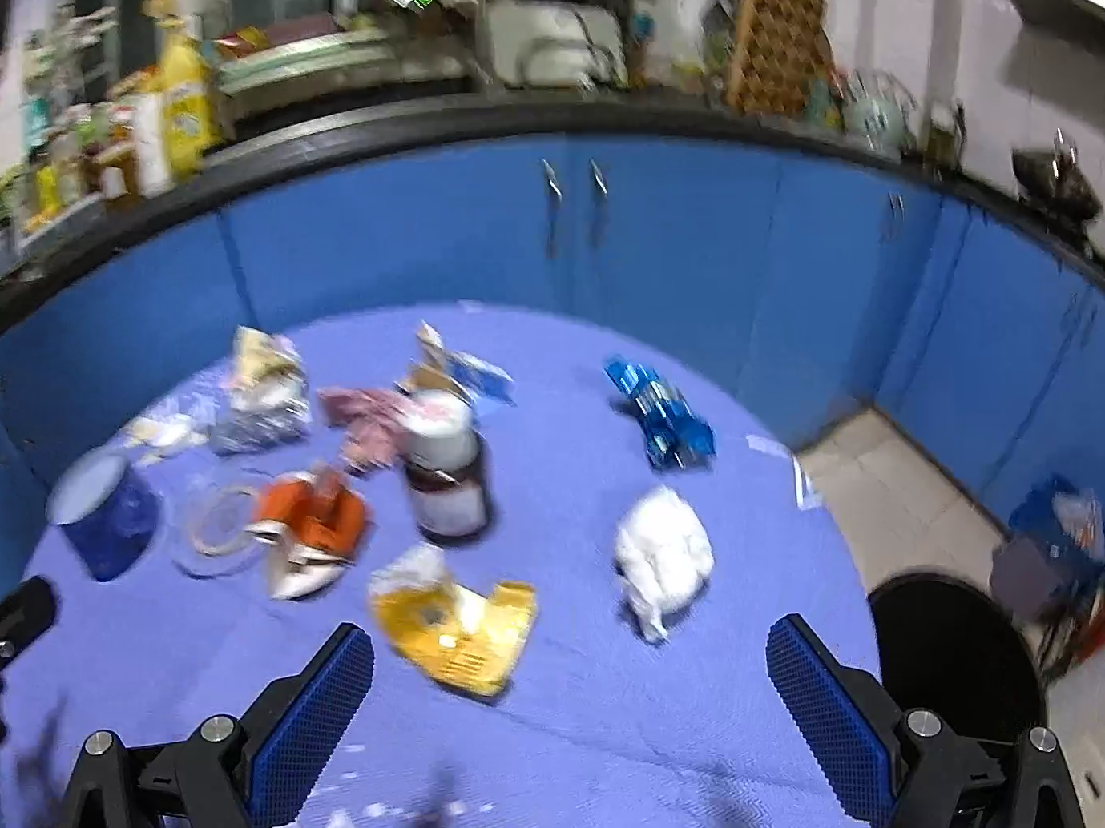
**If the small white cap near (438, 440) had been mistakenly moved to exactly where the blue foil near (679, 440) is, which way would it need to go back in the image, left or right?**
left

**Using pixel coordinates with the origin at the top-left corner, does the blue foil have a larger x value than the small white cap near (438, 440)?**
yes

